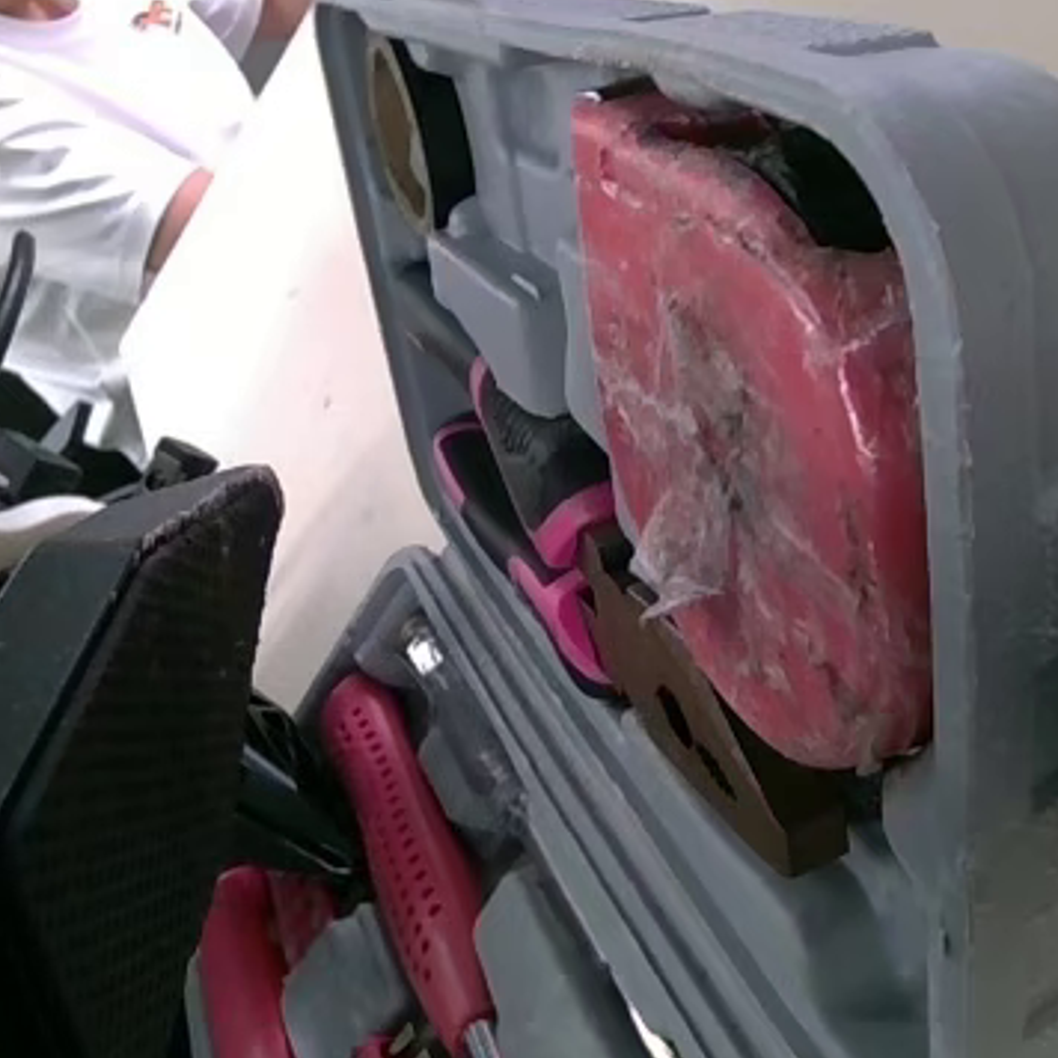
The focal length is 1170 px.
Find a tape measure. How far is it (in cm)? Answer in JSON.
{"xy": [768, 438], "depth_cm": 9.1}
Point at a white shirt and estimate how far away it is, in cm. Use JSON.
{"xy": [34, 81], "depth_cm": 95.6}
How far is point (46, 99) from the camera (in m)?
0.948
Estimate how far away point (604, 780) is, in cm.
19.5
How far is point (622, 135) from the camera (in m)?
0.107
